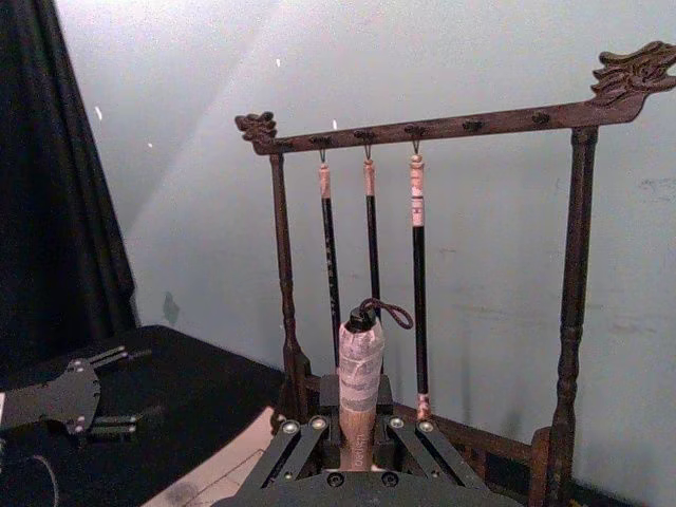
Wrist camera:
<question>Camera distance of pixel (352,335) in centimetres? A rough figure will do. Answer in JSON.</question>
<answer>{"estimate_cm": 12}</answer>
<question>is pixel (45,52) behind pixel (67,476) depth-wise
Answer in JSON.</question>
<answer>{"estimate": true}</answer>
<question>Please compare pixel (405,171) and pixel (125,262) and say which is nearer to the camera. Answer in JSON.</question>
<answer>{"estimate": "pixel (405,171)"}</answer>
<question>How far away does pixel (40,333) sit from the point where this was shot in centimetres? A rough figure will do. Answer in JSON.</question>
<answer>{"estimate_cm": 88}</answer>
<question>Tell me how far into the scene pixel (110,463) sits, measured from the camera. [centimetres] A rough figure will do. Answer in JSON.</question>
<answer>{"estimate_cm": 49}</answer>
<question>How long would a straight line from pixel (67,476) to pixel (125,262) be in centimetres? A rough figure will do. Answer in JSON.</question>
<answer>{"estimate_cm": 55}</answer>
